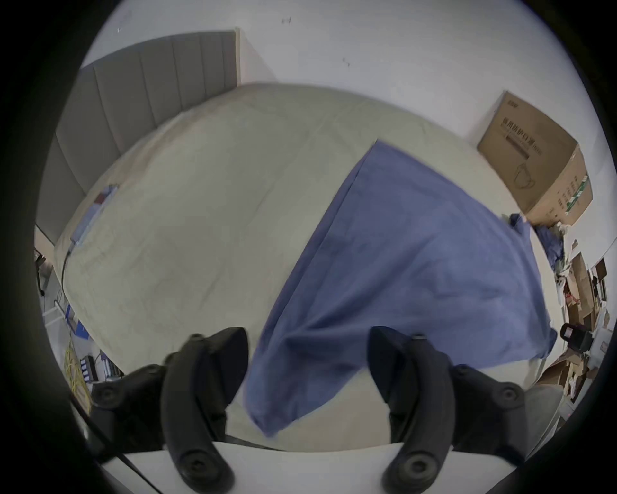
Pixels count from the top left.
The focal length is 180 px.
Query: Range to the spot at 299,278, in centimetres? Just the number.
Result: 17.2
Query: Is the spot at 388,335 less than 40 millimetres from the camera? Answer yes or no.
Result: no
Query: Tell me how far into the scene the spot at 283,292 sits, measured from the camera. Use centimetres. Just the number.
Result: 16.3
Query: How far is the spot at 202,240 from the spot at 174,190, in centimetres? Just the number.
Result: 12.5
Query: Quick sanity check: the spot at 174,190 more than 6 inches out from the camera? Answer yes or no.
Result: yes
